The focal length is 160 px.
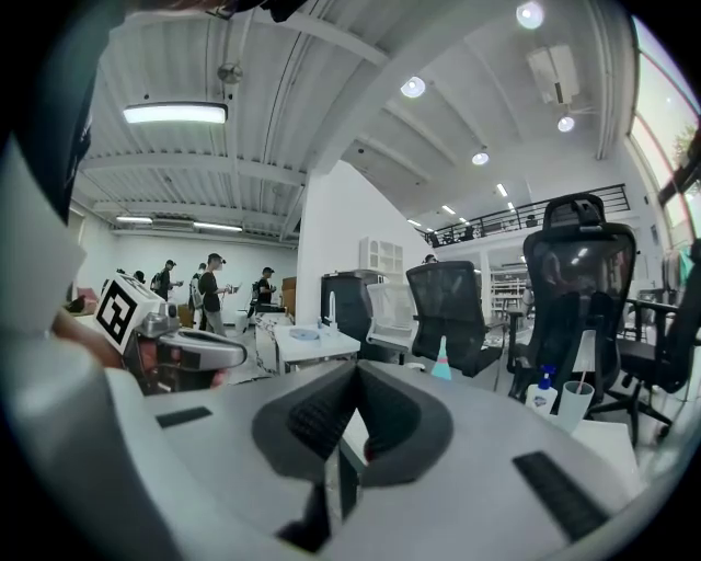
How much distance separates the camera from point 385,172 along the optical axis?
503.6 cm

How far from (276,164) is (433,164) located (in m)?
5.051

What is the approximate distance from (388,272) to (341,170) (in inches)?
89.48

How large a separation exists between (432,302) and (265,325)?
68.44 inches

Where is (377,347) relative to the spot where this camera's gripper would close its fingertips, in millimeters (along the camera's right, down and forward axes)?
(202, 620, 1449)

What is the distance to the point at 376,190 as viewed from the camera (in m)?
3.466

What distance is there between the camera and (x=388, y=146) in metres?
3.993

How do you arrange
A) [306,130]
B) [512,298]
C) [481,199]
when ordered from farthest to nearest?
[481,199]
[512,298]
[306,130]

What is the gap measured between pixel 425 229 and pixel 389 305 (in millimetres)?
6510

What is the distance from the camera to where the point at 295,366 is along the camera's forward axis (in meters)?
0.853

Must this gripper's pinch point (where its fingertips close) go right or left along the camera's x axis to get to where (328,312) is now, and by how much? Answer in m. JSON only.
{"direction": "left", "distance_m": 0.309}

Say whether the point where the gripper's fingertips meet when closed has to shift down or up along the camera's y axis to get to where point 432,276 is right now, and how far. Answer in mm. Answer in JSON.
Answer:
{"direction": "up", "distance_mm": 69}

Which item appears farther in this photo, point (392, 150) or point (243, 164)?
point (392, 150)

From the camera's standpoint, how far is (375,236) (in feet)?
10.931

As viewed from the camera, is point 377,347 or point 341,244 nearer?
point 377,347

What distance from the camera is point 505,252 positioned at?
13.899ft

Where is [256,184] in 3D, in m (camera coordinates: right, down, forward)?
(-1.744, -1.646, 2.389)

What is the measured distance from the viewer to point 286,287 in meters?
2.638

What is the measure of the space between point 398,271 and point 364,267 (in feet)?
2.727

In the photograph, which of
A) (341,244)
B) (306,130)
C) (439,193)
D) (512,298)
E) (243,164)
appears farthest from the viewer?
(439,193)

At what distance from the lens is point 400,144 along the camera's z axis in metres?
3.900

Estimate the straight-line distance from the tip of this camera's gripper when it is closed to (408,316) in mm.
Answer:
1217

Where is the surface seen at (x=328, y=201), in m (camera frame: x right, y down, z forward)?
(-0.370, -0.987, 1.955)

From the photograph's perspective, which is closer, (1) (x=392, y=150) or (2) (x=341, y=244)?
(2) (x=341, y=244)

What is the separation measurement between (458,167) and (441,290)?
242.75 inches

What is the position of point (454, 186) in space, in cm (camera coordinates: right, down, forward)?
(342.6, -329.5, 496.2)

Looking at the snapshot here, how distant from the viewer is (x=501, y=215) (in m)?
4.228
